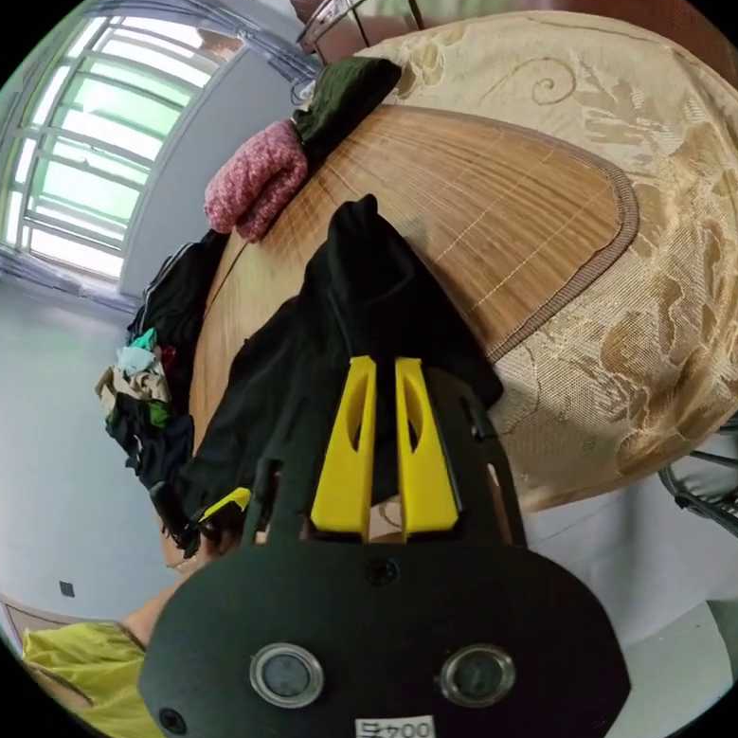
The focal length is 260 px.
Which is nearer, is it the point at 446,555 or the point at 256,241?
the point at 446,555

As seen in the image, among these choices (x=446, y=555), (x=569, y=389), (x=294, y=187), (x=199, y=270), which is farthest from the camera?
(x=199, y=270)

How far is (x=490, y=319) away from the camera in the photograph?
187 mm

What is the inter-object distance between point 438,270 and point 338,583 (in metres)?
0.242

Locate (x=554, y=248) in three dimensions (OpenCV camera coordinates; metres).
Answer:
(0.137, -0.090, 0.155)

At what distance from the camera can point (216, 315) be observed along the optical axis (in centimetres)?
75.6

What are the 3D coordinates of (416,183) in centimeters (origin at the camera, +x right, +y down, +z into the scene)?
(5.6, -23.0, 27.7)

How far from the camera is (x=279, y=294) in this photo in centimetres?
46.3

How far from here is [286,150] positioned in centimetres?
45.1

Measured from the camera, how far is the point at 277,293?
0.472 m

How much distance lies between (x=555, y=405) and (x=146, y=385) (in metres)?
1.113

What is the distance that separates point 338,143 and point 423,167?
1.213ft

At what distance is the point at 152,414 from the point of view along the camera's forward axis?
0.745m

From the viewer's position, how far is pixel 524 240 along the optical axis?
173mm

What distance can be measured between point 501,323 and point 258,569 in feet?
0.652

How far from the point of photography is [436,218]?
244 mm

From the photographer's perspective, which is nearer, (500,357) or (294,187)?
(500,357)

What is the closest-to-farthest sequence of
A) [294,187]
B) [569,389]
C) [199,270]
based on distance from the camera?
1. [569,389]
2. [294,187]
3. [199,270]

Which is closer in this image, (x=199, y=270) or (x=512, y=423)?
(x=512, y=423)

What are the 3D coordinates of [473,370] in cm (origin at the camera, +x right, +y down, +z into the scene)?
(7.6, 0.1, 18.3)

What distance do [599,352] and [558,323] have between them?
3.4 cm

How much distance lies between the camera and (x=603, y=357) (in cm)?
12.9

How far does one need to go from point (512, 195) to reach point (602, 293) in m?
0.122
